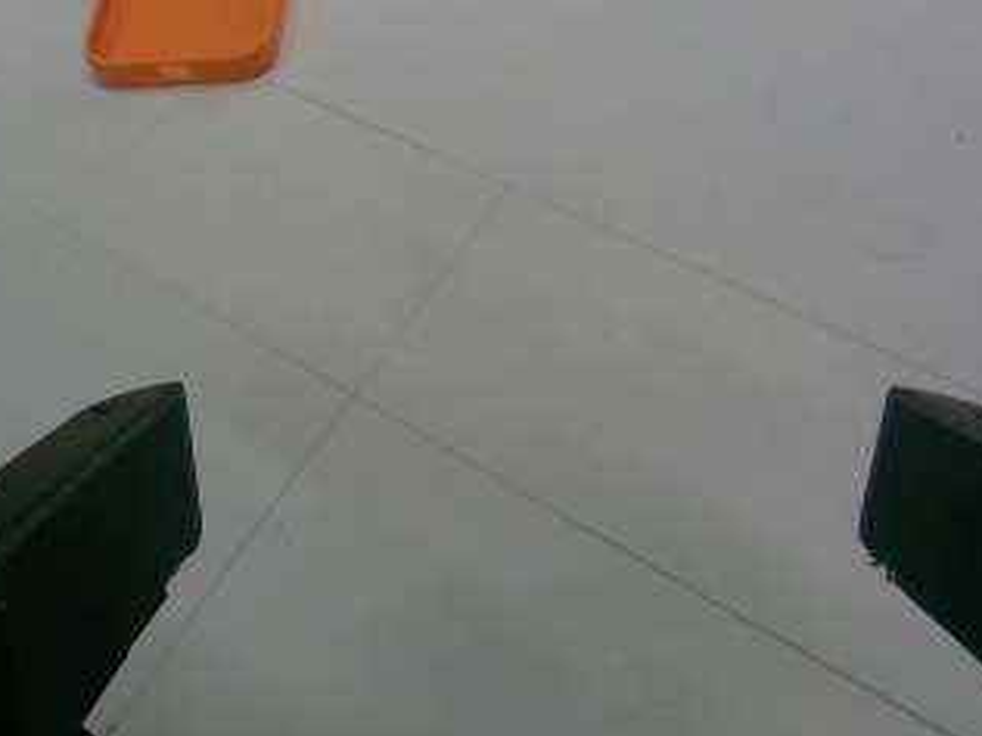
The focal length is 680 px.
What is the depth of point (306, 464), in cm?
19.6
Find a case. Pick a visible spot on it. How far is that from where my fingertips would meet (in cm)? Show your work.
Where the fingertips would meet: pixel (518, 411), depth ≈ 11.2 cm
Case: pixel (184, 38), depth ≈ 27.5 cm
Forward = object depth − fingertip depth = 27.5 − 11.2 = 16.3 cm
Right of the fingertips ≈ -12.4 cm
Down from the fingertips ≈ -14.3 cm
Distance = √(forward² + right² + down²) = √(16.3² + (-12.4)² + (-14.3)²) = 25.0 cm
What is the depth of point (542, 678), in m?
0.169
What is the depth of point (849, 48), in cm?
25.8
